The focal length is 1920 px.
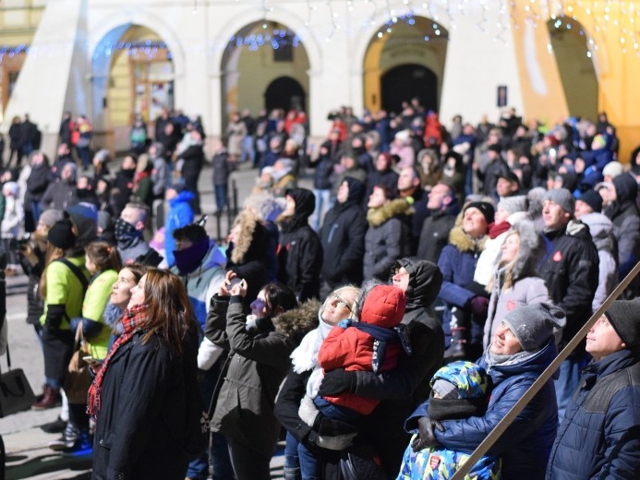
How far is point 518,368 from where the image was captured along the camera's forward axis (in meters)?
7.71

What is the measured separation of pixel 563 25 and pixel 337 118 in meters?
9.86

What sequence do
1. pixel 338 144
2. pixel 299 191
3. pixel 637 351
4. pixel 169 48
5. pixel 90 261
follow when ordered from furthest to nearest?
pixel 169 48 > pixel 338 144 > pixel 299 191 > pixel 90 261 > pixel 637 351

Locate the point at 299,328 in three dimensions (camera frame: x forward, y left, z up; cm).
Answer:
(996, 11, -46)

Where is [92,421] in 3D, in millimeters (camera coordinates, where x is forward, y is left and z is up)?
(10365, 1225, -979)

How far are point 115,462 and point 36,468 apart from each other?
454 centimetres

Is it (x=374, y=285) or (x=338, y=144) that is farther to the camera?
(x=338, y=144)

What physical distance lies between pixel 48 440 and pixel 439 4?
107 feet

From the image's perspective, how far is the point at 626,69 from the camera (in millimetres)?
47340

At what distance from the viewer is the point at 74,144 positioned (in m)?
48.6

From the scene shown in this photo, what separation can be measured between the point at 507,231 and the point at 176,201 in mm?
6008

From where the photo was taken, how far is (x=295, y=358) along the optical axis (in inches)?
362

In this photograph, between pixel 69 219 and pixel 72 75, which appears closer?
pixel 69 219

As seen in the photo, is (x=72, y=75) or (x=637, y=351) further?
(x=72, y=75)

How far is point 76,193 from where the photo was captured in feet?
79.4

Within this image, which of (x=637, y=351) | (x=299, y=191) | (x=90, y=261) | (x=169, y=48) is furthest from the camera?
(x=169, y=48)

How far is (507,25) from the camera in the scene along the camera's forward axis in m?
43.1

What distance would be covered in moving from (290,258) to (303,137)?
31274 millimetres

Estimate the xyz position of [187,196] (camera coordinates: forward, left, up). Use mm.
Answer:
(17616, 1210, 402)

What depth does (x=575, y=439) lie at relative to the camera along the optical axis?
296 inches

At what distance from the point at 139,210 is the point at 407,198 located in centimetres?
364

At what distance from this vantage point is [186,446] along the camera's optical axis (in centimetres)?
863

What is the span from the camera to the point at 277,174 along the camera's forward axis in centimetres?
2161
